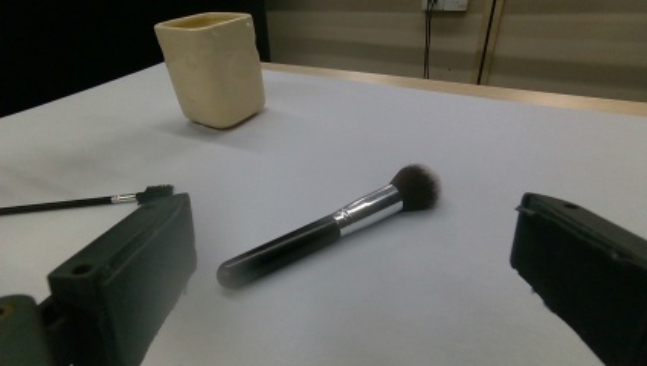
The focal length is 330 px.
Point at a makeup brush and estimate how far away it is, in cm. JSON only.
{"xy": [409, 194], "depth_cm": 23.3}
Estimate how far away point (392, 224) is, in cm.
23.2
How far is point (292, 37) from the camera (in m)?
1.656
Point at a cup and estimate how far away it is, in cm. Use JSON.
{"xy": [208, 44], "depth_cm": 31.8}
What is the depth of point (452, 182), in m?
0.266
